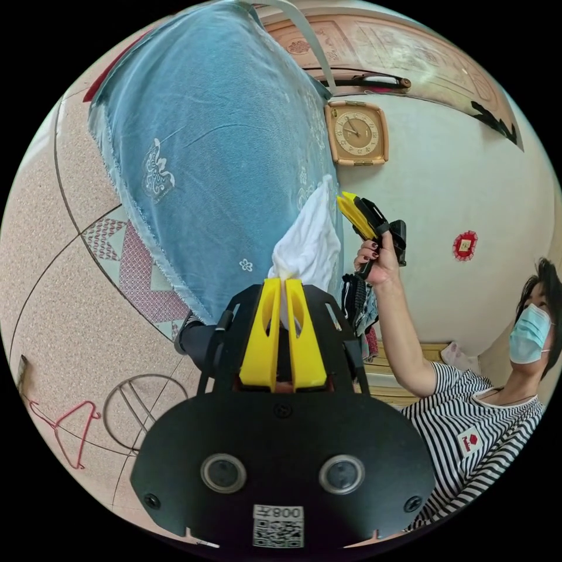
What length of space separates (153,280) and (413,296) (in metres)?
2.679

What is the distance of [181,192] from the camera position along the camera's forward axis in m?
0.240

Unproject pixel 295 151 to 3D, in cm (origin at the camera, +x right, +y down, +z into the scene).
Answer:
(3.2, -33.4, 32.9)

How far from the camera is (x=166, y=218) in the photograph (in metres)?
0.294

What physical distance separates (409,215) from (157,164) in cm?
183.1

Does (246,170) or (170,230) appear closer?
(246,170)

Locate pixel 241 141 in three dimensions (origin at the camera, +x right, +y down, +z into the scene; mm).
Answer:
(-61, -213, 183)

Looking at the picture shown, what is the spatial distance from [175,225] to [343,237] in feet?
5.317

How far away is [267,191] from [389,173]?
1486 millimetres

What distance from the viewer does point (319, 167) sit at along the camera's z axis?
613mm

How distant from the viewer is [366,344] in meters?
2.077

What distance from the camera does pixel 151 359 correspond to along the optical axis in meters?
0.666

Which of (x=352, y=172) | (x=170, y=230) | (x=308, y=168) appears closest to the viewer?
(x=170, y=230)

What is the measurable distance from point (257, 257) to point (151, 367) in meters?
0.908

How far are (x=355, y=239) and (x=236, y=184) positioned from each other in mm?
1660

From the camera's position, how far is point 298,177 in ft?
1.187

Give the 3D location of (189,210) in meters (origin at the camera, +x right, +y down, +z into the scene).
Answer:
(-0.178, -0.144, 0.265)

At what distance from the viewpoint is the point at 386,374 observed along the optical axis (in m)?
2.157

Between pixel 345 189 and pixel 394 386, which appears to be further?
pixel 394 386

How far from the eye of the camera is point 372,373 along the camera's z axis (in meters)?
2.257

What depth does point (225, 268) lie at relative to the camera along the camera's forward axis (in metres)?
0.348

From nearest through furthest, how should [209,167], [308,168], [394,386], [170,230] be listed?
[209,167] < [170,230] < [308,168] < [394,386]

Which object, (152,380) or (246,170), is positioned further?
(152,380)
